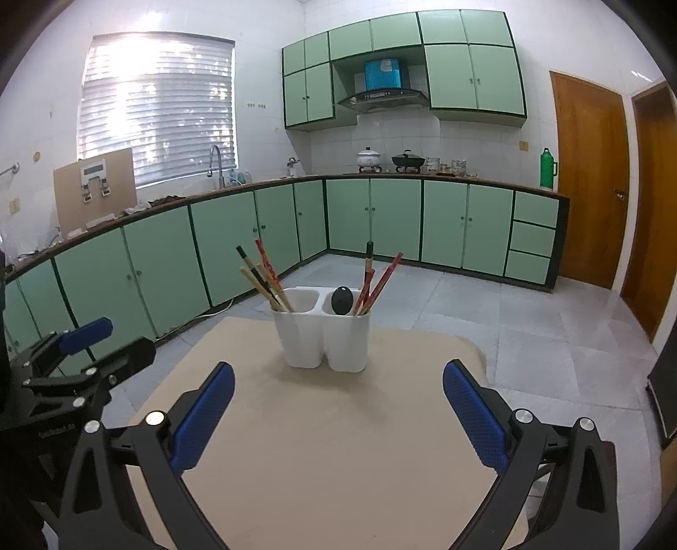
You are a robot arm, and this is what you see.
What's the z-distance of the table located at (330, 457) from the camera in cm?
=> 26.8cm
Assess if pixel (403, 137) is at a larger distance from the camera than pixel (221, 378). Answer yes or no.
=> yes
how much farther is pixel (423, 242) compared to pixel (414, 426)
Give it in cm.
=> 174.7cm
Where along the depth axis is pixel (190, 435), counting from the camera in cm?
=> 6.8cm
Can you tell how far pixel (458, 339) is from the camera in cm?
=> 46.0cm
